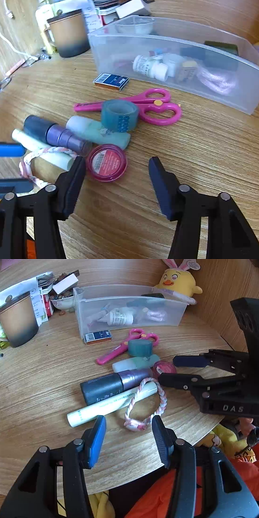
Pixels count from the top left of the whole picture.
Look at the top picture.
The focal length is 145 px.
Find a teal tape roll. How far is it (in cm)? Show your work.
Position in the image: (120, 115)
Endpoints: (100, 115), (138, 116)
Apparent size = √((138 − 100)² + (116 − 115)²) = 38 px
True size ≈ 3.7 cm
Depth = focal length × true size ÷ apparent size = 145 × 3.7 ÷ 38 = 14.1 cm
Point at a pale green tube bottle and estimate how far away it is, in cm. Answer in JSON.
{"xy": [100, 133], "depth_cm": 14.1}
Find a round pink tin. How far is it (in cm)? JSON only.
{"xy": [106, 163], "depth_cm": 12.2}
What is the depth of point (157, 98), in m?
0.173
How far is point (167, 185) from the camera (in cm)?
8.0
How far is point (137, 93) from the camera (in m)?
0.194
